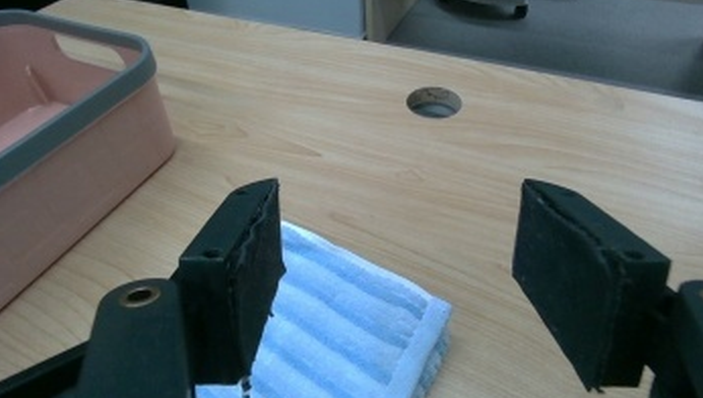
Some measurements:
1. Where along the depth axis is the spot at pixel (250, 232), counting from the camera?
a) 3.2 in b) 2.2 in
a
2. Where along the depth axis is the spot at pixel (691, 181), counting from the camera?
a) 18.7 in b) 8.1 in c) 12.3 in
c
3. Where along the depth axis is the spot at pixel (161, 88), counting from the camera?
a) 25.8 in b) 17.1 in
b
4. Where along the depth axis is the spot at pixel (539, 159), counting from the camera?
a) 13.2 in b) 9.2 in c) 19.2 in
a
